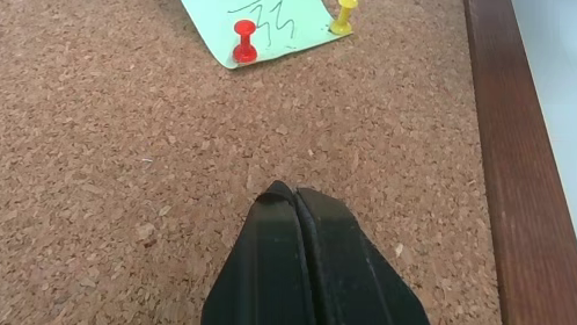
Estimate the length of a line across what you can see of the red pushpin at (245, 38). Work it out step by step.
Real size ≈ 1.4 cm
Edges: (245, 20), (245, 63)
Apparent size = 63 - 20 = 43 px
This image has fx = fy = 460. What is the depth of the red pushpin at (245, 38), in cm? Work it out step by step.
Depth = focal length * real size / apparent size = 460 * 1.4 / 43 = 15.0 cm
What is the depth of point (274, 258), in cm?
7.2
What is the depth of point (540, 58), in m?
0.171
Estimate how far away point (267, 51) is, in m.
0.158
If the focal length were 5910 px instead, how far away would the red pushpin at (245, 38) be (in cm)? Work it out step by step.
Depth = focal length * real size / apparent size = 5910 * 1.4 / 43 = 192.4 cm
